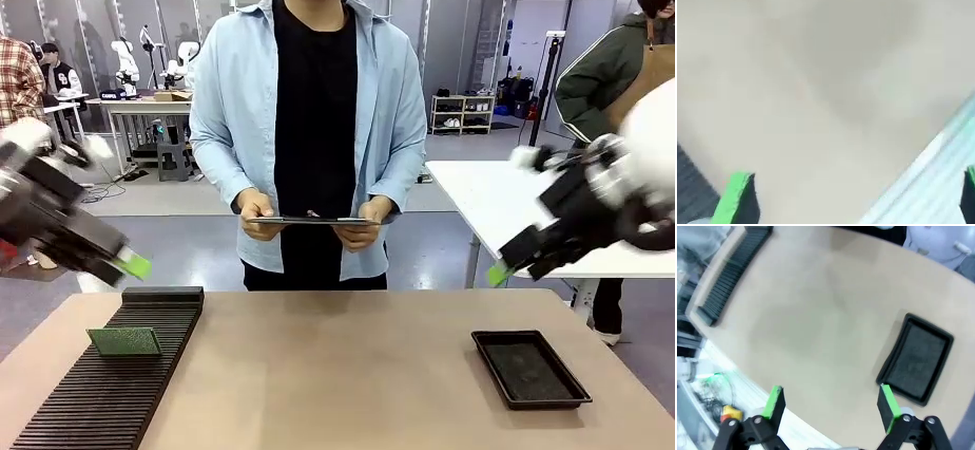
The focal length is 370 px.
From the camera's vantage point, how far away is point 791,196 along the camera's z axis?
1.459 feet

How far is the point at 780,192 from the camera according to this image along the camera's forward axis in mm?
440

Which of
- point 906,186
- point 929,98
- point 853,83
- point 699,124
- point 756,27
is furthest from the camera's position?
point 906,186

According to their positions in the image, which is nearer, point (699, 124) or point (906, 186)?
point (699, 124)

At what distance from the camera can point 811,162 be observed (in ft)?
1.51

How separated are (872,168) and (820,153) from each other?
0.08 m

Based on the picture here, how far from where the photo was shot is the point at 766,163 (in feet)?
1.44

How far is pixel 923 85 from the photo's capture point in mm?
549

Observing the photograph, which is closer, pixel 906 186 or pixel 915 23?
pixel 915 23

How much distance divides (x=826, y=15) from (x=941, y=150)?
0.40 metres

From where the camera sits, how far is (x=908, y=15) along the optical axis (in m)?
0.55

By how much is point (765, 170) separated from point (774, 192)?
0.03 meters

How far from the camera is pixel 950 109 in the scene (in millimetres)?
566

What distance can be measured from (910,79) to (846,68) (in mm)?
108

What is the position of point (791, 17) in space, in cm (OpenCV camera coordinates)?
(-4.6, -12.3, 47.3)

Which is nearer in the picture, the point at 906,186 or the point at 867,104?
the point at 867,104

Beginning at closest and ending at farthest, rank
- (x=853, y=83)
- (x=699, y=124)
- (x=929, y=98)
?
(x=699, y=124)
(x=853, y=83)
(x=929, y=98)

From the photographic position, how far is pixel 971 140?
0.78m

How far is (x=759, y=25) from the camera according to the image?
1.487ft

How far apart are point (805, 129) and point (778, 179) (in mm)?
72

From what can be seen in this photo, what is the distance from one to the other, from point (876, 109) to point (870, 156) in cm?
6.6

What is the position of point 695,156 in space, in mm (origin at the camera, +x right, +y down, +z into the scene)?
(-148, 52, 403)

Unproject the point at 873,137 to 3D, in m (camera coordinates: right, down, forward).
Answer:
(0.064, 0.035, 0.502)
